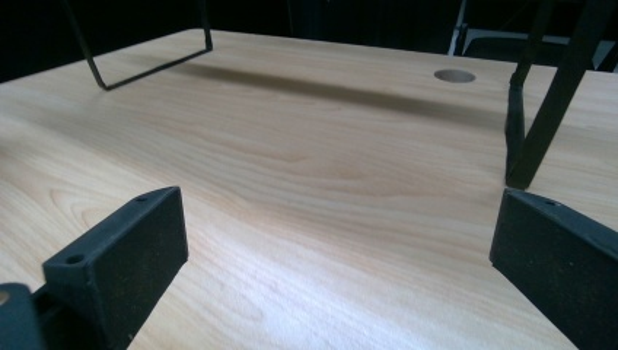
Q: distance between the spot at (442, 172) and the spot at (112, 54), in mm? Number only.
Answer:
453
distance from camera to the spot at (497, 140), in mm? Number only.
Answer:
232
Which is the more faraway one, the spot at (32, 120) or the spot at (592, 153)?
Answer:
spot at (32, 120)
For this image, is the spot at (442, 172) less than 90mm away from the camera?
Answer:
no
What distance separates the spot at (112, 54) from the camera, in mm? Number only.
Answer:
432
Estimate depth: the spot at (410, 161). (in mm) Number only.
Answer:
212
